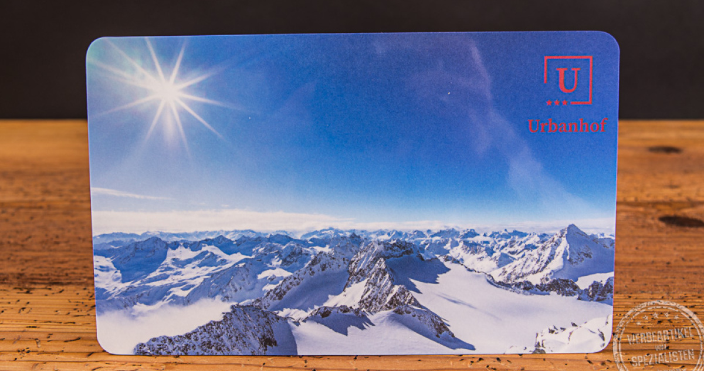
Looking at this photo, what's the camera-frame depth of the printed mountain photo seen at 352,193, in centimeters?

8.4 cm

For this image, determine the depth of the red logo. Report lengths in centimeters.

8.2 cm

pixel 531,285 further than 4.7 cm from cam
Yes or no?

yes

